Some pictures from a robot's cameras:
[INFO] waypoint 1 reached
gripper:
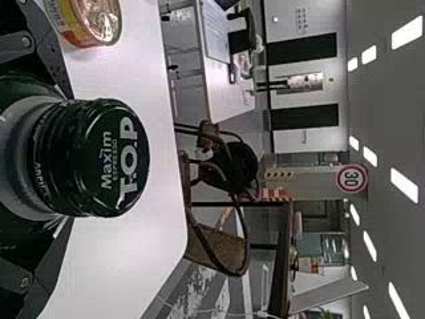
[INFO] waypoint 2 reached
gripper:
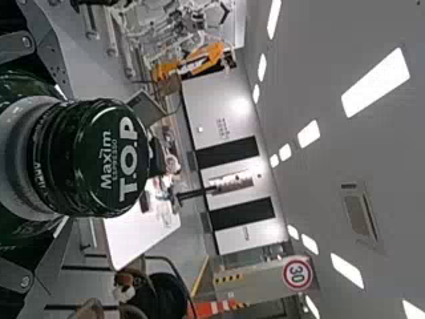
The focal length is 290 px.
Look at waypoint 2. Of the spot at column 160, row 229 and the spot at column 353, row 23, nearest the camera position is the spot at column 160, row 229.
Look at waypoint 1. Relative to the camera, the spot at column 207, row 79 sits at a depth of 4 ft.
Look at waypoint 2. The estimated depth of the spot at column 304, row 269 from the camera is 14 ft.
